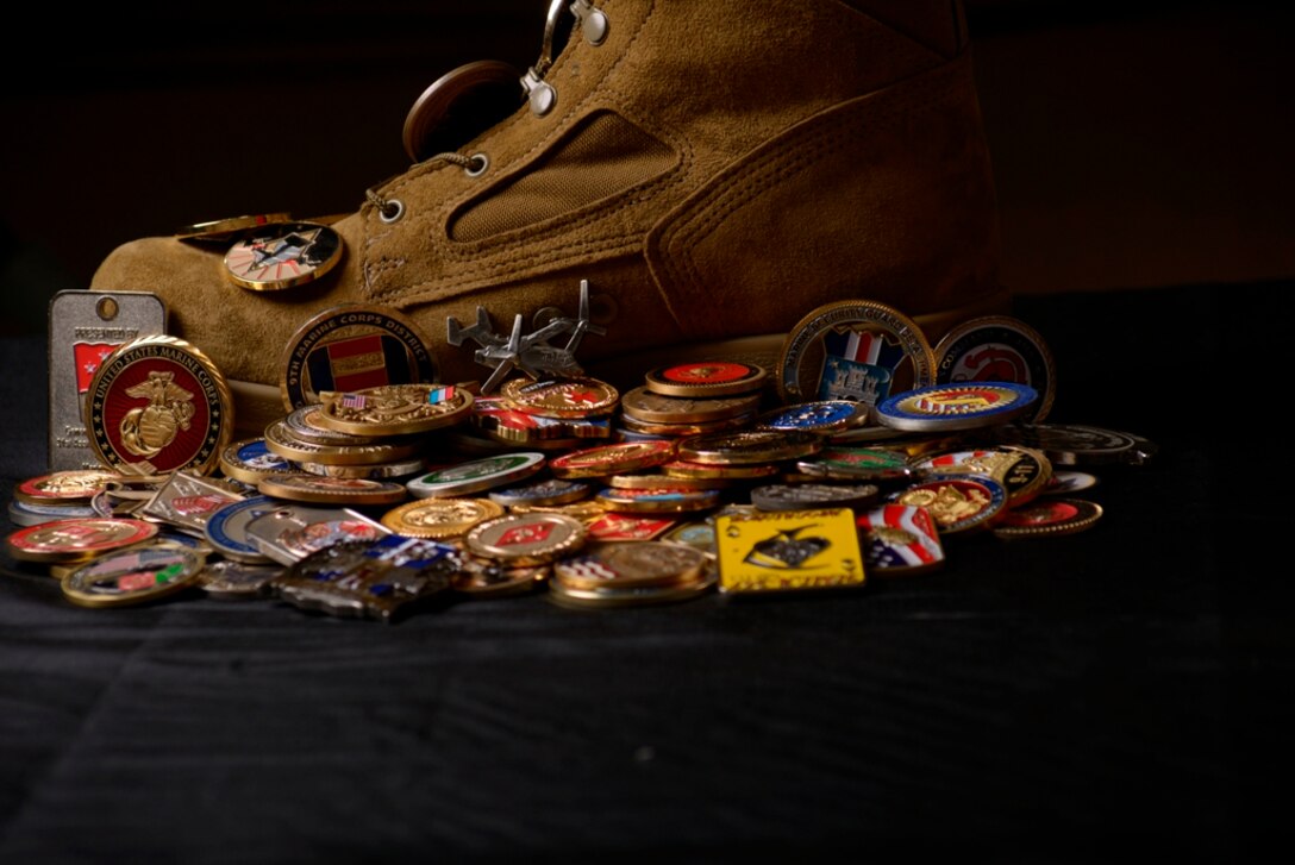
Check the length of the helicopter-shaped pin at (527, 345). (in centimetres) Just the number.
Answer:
4.9
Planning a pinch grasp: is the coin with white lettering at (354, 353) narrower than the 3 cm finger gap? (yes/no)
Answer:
No
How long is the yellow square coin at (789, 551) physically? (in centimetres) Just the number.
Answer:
3.6
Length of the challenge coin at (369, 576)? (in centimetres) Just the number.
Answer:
4.9
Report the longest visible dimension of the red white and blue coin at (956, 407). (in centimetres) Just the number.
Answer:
4.7
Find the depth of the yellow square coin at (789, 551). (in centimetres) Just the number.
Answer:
58.0
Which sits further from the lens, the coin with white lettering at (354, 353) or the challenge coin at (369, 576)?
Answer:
coin with white lettering
